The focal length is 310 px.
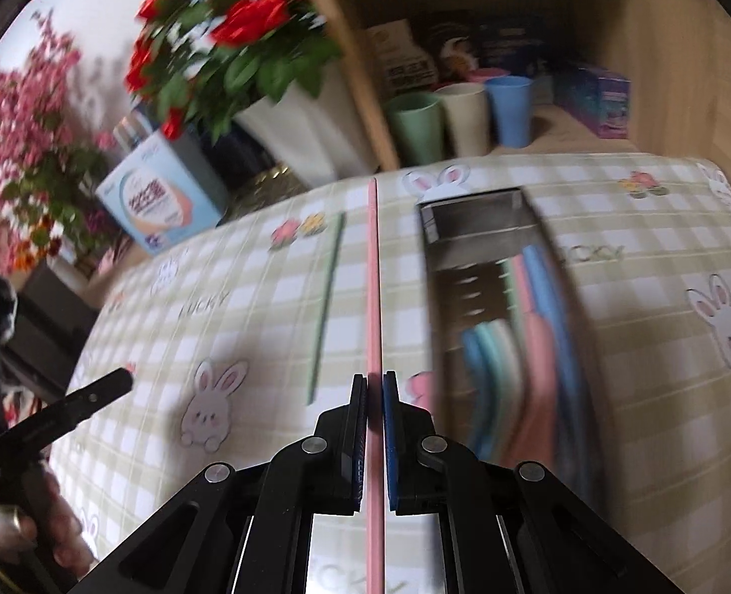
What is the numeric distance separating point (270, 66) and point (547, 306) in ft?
1.055

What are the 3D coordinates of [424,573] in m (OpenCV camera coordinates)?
(0.032, 0.155, 0.120)

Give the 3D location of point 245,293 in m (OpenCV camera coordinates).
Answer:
(-0.134, -0.005, 0.331)

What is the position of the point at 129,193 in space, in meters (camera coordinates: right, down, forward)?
(-0.501, -0.227, 0.489)

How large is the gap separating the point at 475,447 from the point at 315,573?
13.0 cm

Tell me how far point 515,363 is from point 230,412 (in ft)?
0.737

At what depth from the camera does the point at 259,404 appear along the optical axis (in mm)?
232

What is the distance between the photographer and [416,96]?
0.355 m

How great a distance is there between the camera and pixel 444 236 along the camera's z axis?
27.6 centimetres

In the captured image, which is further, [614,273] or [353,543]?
[614,273]

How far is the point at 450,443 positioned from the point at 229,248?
41.9 cm

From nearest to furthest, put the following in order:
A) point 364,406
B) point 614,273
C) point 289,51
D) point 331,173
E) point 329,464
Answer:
point 329,464 < point 364,406 < point 614,273 < point 289,51 < point 331,173

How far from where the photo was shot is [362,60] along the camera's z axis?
26.4 centimetres

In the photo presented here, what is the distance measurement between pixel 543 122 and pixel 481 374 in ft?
1.661

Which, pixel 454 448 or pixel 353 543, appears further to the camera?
pixel 353 543

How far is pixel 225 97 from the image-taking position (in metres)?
0.284

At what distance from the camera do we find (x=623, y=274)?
7.39 inches

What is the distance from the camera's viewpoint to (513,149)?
0.390 metres

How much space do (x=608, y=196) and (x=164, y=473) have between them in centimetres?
53.3

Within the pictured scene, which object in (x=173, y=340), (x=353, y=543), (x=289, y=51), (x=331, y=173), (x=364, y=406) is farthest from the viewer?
(x=331, y=173)

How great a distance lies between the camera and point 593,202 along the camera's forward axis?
0.246 metres

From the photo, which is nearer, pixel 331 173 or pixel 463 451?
pixel 463 451

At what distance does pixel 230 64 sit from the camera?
231 mm
